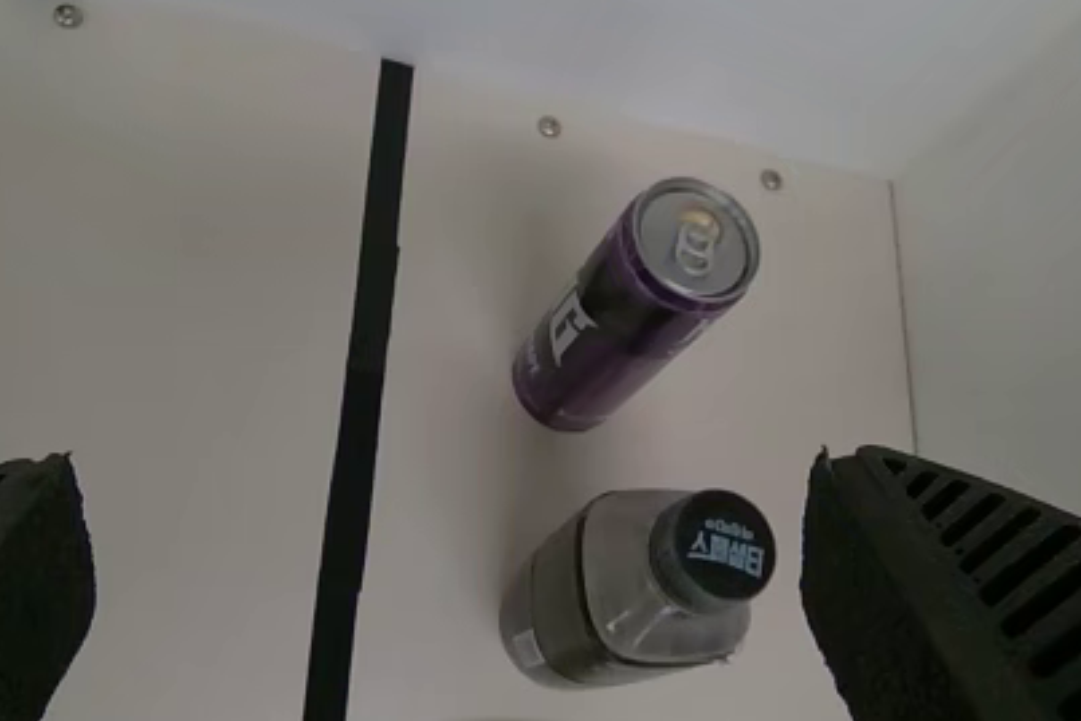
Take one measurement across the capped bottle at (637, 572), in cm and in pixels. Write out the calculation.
True size ≈ 7.0 cm
Edges: (637, 491), (637, 679)
Apparent size = 679 - 491 = 188 px
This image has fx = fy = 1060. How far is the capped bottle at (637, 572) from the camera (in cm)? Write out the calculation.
Depth = focal length * true size / apparent size = 1060 * 7.0 / 188 = 39.5 cm
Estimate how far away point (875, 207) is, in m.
0.65
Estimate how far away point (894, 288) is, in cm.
63.2
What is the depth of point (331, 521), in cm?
48.0
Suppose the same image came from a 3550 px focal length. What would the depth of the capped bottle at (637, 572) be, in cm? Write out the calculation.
Depth = focal length * true size / apparent size = 3550 * 7.0 / 188 = 132.2 cm
